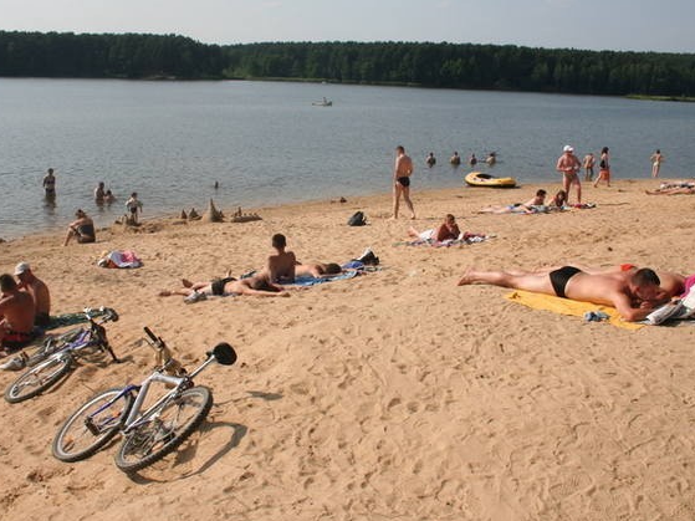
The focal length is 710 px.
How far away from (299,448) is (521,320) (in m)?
3.43

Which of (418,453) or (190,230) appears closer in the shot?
(418,453)

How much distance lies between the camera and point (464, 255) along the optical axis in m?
12.8

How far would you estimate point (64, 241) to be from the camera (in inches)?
729

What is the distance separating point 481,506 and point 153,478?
2.64m

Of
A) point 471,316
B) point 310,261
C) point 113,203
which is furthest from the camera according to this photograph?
point 113,203

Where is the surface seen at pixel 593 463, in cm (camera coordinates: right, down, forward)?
(190, 157, 558)

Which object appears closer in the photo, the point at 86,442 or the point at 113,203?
the point at 86,442

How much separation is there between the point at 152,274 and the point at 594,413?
940 cm

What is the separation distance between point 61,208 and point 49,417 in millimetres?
19091

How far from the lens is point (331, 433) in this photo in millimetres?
6277

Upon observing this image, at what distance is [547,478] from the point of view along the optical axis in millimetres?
5455

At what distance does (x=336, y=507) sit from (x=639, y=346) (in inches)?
151

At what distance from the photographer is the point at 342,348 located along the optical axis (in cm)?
770

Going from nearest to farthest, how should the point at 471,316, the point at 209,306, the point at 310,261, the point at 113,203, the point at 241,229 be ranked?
1. the point at 471,316
2. the point at 209,306
3. the point at 310,261
4. the point at 241,229
5. the point at 113,203

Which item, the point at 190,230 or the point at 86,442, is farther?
the point at 190,230

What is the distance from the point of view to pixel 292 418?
6.49 metres

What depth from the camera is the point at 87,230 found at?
17.9 meters

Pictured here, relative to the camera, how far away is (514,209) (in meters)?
18.8

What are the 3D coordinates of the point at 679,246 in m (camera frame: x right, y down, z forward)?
(5.30, -0.22, 11.45)

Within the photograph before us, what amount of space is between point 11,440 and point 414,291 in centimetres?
540

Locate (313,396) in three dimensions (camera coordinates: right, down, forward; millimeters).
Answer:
(-325, 1303, 6841)

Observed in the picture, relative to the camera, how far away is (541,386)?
21.9 feet
